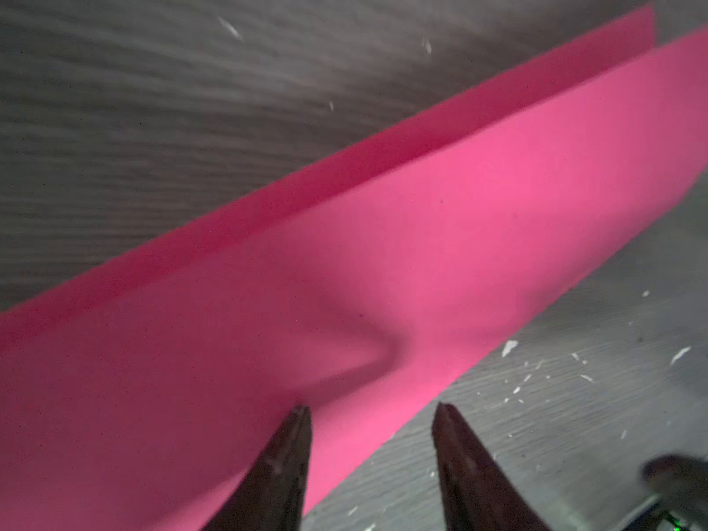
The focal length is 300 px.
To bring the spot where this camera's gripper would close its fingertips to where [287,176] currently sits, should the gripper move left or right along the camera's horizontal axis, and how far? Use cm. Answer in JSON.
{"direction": "left", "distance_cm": 2.3}

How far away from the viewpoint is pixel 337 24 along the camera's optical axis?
0.266 ft

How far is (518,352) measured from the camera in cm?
15.2

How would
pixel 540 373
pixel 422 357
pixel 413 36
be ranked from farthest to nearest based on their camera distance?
1. pixel 540 373
2. pixel 422 357
3. pixel 413 36

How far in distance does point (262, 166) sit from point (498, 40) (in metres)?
0.091

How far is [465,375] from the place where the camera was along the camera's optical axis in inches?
5.48

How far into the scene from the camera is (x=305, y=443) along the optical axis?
9.2cm

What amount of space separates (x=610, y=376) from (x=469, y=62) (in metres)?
0.222

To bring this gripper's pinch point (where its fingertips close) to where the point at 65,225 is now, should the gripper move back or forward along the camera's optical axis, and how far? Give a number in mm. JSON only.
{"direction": "back", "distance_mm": 26}

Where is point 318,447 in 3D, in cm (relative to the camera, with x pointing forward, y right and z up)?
(10.8, -1.2, -6.0)

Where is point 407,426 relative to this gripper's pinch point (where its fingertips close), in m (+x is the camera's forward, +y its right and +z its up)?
(0.035, 0.019, -0.018)

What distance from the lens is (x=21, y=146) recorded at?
0.212 feet

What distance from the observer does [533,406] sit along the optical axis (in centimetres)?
16.9

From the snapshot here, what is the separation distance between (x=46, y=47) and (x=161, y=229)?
39mm

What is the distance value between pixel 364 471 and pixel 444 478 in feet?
0.164

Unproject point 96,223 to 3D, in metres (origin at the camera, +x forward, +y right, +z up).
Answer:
(0.073, -0.061, 0.009)

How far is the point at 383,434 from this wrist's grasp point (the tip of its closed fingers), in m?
0.032

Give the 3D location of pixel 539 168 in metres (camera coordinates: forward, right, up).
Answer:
(0.100, 0.065, 0.032)

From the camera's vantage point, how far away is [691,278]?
0.223 m

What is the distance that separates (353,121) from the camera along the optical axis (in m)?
0.088

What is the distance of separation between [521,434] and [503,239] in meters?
0.126

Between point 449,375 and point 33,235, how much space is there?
13.9 cm

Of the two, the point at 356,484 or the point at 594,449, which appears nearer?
the point at 356,484

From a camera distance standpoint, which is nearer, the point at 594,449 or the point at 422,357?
the point at 422,357

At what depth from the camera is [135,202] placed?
0.074 meters

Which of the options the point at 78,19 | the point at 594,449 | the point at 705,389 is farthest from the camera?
the point at 705,389

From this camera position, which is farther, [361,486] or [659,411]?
[659,411]
